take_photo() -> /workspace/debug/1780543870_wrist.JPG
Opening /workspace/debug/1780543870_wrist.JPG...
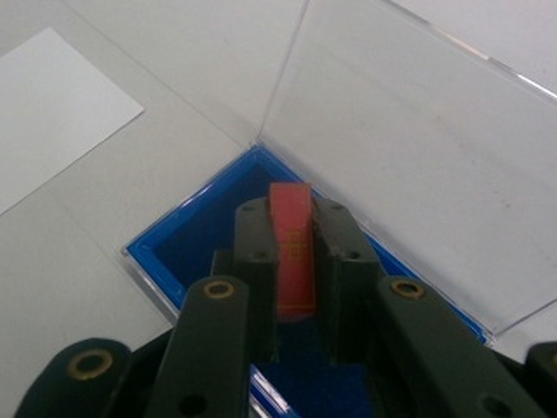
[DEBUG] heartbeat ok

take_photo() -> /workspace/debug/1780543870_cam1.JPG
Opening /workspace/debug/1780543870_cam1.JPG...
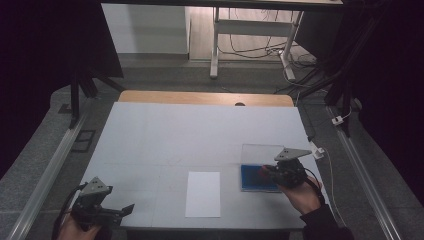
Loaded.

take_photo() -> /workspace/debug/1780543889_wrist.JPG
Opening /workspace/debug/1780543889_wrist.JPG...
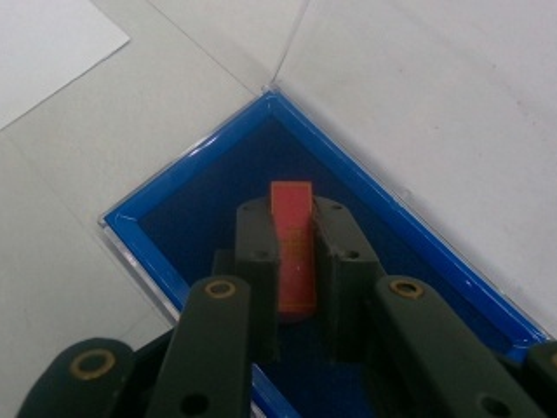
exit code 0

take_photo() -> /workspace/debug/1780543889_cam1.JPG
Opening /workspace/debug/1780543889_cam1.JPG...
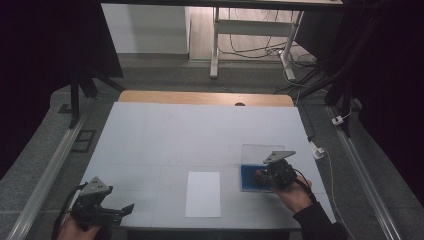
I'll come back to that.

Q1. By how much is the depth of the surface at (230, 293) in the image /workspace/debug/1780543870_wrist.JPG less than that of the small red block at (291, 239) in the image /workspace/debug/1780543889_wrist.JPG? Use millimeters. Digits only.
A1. 27

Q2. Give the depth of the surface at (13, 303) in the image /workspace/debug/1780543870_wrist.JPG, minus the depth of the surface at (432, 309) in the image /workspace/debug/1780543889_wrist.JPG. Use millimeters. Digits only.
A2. 99

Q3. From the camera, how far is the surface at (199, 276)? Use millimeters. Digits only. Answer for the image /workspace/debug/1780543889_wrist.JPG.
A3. 125

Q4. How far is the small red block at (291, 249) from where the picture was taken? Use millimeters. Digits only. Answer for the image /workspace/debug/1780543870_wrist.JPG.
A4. 96

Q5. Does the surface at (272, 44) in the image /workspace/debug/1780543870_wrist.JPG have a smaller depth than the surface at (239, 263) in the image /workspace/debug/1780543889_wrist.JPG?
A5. Nope.

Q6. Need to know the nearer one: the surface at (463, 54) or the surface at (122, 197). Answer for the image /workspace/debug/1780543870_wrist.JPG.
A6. surface at (122, 197)

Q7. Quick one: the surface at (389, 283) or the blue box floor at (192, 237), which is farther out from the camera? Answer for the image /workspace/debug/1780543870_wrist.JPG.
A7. blue box floor at (192, 237)

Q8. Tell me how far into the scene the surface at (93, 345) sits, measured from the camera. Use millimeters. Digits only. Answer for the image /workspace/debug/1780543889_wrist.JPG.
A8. 59

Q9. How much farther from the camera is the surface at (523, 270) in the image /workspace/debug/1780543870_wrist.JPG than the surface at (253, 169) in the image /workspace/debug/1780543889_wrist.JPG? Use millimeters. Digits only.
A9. 45

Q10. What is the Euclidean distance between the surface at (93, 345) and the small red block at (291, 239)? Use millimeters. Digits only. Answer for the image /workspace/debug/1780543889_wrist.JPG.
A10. 52

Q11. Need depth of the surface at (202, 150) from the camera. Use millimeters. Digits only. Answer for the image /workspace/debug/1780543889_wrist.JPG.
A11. 138

